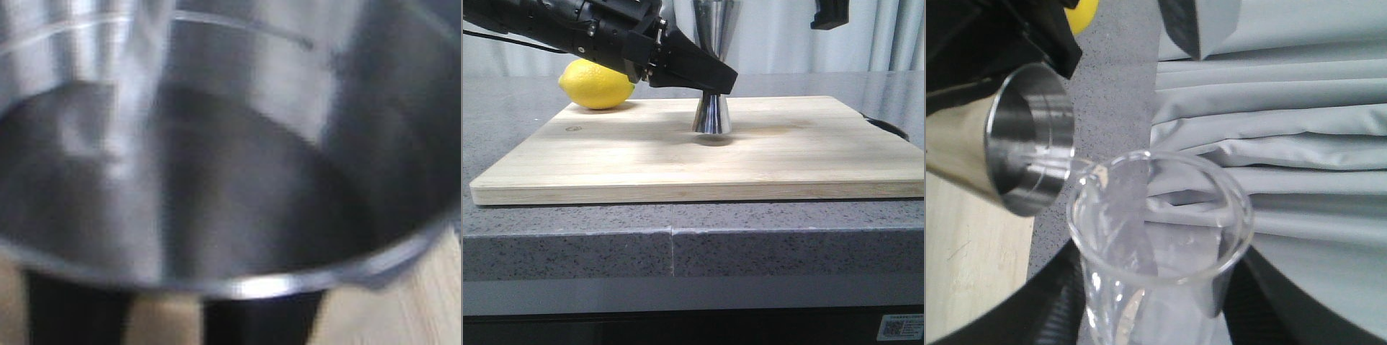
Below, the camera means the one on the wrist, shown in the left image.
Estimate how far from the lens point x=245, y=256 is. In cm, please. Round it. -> It's about 11 cm away.
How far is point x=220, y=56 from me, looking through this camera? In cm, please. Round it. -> I'd estimate 12 cm.
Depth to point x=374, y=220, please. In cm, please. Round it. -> Maybe 10 cm.
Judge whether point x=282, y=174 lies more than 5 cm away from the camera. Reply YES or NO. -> YES.
